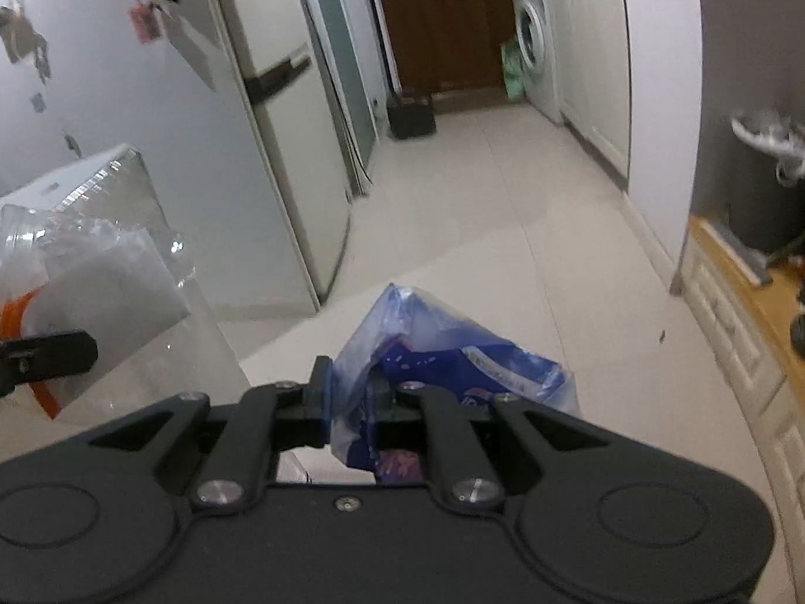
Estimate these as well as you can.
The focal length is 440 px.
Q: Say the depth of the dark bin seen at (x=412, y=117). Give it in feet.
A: 7.7 ft
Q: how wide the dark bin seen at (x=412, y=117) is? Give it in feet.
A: 0.8 ft
